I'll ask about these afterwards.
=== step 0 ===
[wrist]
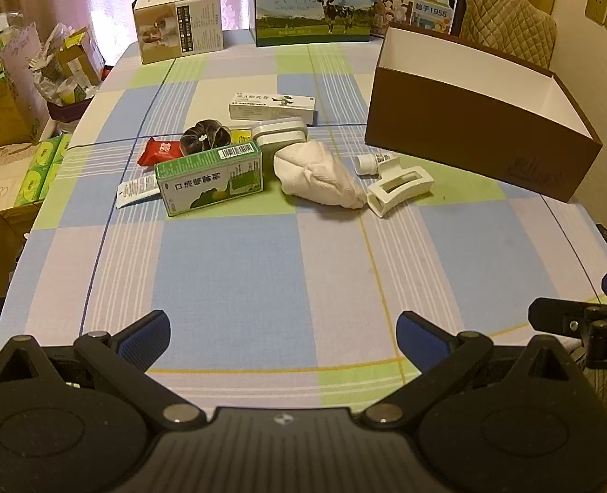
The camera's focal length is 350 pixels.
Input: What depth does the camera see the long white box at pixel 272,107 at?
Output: Roughly 0.475 metres
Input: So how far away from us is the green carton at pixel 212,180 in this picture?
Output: Roughly 0.359 metres
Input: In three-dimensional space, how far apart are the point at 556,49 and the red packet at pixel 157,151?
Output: Roughly 1.208 metres
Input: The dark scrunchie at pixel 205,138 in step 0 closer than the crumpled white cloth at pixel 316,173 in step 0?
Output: Nope
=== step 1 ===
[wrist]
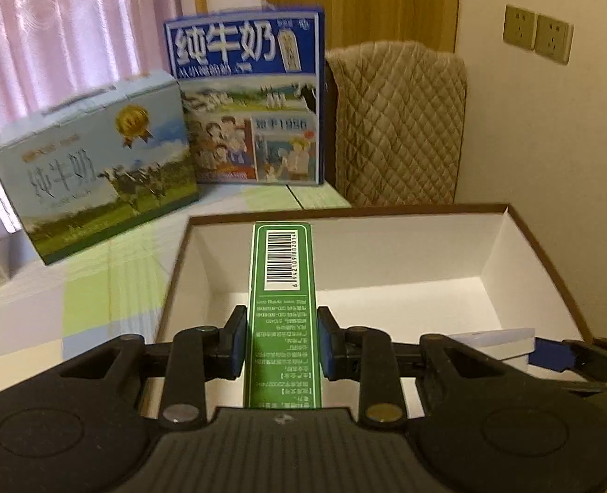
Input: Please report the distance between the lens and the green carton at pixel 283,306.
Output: Roughly 0.148 metres
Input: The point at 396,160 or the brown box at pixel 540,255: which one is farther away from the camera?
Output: The point at 396,160
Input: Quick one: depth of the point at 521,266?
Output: Roughly 0.319 metres
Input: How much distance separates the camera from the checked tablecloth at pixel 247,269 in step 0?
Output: Roughly 0.337 metres
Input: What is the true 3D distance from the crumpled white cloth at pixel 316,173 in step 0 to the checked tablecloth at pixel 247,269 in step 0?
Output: Roughly 0.116 metres
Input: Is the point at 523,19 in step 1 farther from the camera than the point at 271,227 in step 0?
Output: Yep
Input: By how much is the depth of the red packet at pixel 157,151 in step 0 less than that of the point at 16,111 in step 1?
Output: 0.516 metres
